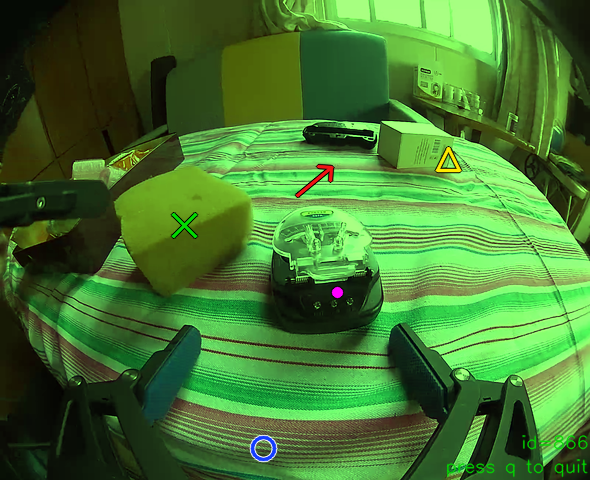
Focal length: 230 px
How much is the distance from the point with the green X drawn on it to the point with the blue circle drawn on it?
11.4 cm
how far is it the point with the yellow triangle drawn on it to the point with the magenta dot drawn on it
27.5 cm
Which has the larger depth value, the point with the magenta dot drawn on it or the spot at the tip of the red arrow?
the spot at the tip of the red arrow
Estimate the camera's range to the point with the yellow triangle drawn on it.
23.4 cm
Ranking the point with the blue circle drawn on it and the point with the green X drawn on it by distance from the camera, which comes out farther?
the point with the green X drawn on it
